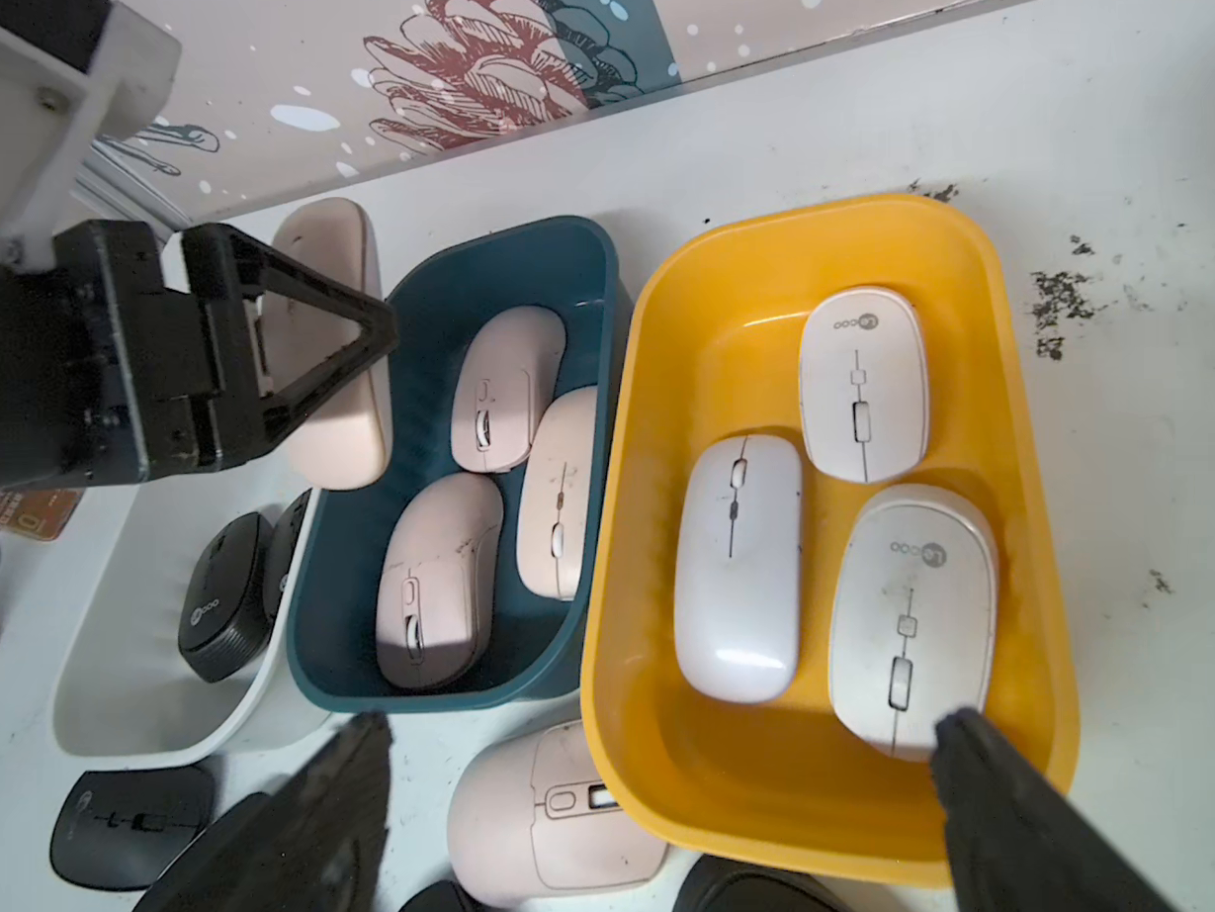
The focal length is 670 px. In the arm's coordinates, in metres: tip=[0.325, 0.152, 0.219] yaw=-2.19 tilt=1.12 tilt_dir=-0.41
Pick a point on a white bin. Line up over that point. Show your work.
White bin: pixel (132, 704)
Spot straight below the gripper: (871, 820)
Offset right in the picture ~ -0.402 m
Offset up in the picture ~ 0.055 m
Picture right, in the arm's axes = (cos(yaw), sin(yaw)) = (cos(-2.19), sin(-2.19)) = (-0.580, -0.814)
Picture up, in the arm's axes = (-sin(yaw), cos(yaw)) = (0.814, -0.580)
Move = offset right * picture right + offset up * picture up = -0.402 * (-0.580, -0.814) + 0.055 * (0.814, -0.580) = (0.278, 0.295) m
New position = tip + move = (0.325, 0.152) + (0.278, 0.295) = (0.603, 0.447) m
Distance to move = sqrt(0.278**2 + 0.295**2) = 0.405 m
Already lined up (within 0.02 m)? 0.405 >= 0.02, so no
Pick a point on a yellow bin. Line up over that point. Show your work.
Yellow bin: pixel (747, 847)
Spot straight below the gripper: (871, 820)
Offset right in the picture ~ -0.031 m
Offset up in the picture ~ -0.008 m
Picture right, in the arm's axes = (cos(yaw), sin(yaw)) = (cos(-2.19), sin(-2.19)) = (-0.580, -0.814)
Picture up, in the arm's axes = (-sin(yaw), cos(yaw)) = (0.814, -0.580)
Move = offset right * picture right + offset up * picture up = -0.031 * (-0.580, -0.814) + (-0.008) * (0.814, -0.580) = (0.011, 0.030) m
New position = tip + move = (0.325, 0.152) + (0.011, 0.030) = (0.336, 0.182) m
Distance to move = sqrt(0.011**2 + 0.030**2) = 0.032 m
Already lined up (within 0.02 m)? 0.032 >= 0.02, so no
